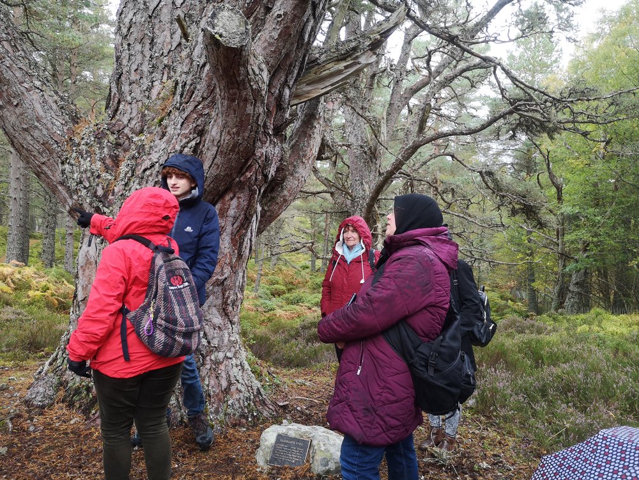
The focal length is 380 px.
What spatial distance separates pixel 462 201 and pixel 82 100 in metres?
18.8

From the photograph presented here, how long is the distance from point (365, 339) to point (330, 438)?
1.62m

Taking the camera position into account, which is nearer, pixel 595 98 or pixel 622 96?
pixel 595 98

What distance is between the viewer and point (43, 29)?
1045 cm

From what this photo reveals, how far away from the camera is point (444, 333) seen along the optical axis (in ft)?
6.87

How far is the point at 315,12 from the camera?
269cm

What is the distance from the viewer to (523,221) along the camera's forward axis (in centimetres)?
830

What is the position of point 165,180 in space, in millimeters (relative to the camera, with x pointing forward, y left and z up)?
(2924, 1192, 462)

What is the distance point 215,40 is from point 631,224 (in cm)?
1629

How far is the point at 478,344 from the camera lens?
288cm

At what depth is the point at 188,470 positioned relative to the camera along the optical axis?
291 centimetres

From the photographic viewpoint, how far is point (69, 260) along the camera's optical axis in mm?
15102

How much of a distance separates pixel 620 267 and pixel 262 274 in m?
16.3

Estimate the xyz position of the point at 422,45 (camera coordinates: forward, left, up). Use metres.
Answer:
(16.50, -4.50, 8.48)

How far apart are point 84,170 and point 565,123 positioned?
613 cm

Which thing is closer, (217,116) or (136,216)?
(136,216)

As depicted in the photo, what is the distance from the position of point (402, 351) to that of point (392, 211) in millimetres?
935

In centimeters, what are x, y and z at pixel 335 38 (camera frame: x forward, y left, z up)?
(495, -20, 264)

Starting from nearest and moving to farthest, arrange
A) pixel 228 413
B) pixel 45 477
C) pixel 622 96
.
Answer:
1. pixel 45 477
2. pixel 228 413
3. pixel 622 96

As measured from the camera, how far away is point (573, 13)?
5844mm

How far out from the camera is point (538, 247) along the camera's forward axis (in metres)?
16.4

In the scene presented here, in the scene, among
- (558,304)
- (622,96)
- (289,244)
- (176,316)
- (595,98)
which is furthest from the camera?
(558,304)

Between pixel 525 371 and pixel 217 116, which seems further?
pixel 525 371
